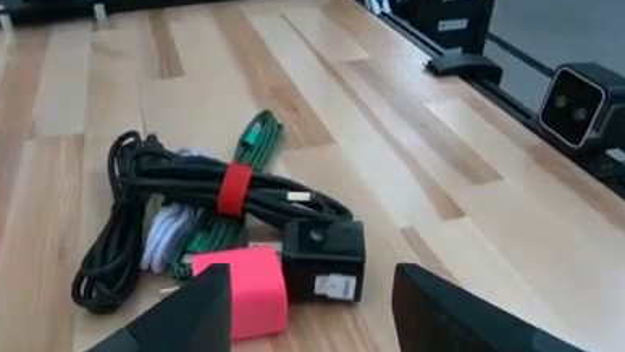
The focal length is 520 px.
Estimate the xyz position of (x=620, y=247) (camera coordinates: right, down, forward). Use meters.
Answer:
(0.167, 0.039, 0.296)

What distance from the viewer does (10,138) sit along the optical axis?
14.93 inches

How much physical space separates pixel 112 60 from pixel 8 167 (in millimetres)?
188

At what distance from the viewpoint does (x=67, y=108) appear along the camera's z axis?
41.7cm

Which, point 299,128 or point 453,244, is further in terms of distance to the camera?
point 299,128

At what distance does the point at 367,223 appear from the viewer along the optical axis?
30.6cm

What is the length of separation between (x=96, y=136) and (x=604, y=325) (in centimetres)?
34.1

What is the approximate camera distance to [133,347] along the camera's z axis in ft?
0.220

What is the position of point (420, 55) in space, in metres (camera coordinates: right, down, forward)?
(0.102, -0.114, 0.514)

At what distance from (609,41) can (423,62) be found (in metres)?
2.324

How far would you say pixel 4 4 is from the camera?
582mm

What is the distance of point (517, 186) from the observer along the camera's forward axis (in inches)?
13.43

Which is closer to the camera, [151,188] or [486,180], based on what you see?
[151,188]

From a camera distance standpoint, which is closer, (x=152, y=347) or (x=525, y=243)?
(x=152, y=347)

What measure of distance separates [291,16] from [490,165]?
1.091 ft

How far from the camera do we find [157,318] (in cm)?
7.7

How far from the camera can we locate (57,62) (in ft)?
1.644
